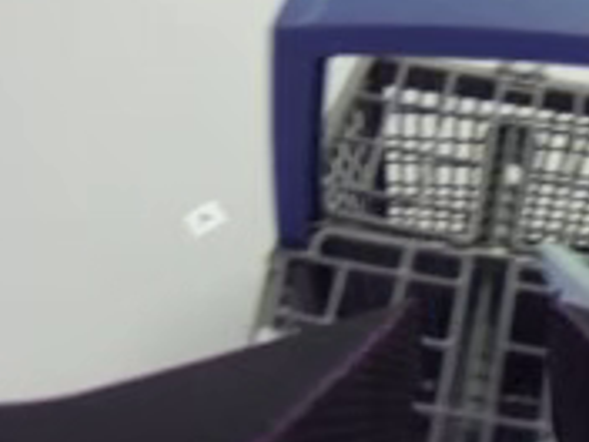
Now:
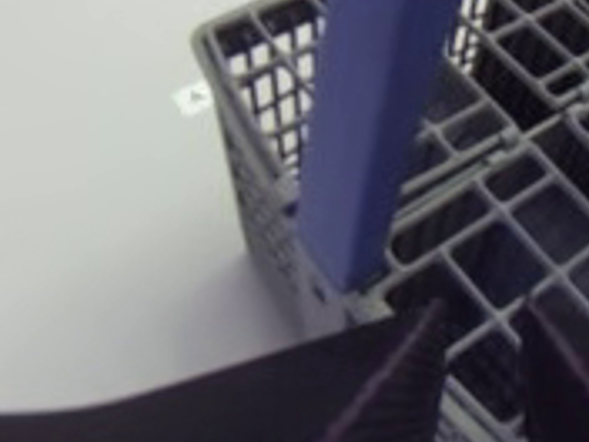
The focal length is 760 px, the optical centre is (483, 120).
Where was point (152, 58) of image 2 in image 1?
[166, 183]
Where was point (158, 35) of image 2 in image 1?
[171, 160]
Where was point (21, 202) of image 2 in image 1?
[58, 320]
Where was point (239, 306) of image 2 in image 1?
hidden
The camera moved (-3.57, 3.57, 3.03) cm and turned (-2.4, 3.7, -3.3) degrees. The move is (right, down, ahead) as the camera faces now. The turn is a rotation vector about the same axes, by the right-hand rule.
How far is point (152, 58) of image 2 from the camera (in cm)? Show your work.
Match in image 1: (166, 183)
Lens distortion: too large to triangulate
Depth ≈ 32.5 cm
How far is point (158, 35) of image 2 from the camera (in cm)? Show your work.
Match in image 1: (171, 160)
Lens distortion: too large to triangulate
Depth ≈ 33.4 cm
